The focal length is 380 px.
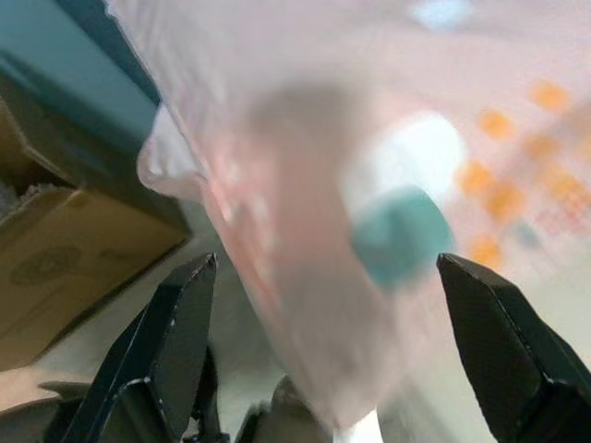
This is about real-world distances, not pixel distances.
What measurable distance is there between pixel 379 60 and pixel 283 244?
9.6 centimetres

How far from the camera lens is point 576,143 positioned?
0.495ft

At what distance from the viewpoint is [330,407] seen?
176 millimetres

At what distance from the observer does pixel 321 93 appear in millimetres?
178

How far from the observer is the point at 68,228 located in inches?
19.63

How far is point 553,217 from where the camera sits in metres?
0.15

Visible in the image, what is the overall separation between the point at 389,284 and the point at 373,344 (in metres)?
0.03

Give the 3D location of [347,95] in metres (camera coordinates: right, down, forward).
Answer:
(0.025, -0.056, 0.173)

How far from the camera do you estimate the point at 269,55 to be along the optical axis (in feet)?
0.64

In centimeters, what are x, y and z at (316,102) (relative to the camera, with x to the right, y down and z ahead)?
(1.0, -5.4, 17.7)

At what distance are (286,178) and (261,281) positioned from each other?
0.05 metres

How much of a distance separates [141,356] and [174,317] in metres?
0.01

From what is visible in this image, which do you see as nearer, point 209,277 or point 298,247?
point 209,277

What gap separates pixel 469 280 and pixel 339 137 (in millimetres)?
95

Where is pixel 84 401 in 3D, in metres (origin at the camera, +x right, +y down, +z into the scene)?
(-0.036, 0.032, 0.064)

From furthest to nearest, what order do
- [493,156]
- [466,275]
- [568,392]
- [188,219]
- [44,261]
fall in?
1. [188,219]
2. [44,261]
3. [493,156]
4. [466,275]
5. [568,392]

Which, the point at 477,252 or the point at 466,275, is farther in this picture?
the point at 477,252

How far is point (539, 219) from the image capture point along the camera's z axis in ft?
0.51

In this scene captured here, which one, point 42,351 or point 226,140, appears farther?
point 42,351

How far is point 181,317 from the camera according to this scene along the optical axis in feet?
0.27

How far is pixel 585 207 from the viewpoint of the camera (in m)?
0.15

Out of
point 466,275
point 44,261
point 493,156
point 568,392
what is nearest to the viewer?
point 568,392

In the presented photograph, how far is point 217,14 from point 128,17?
0.297ft
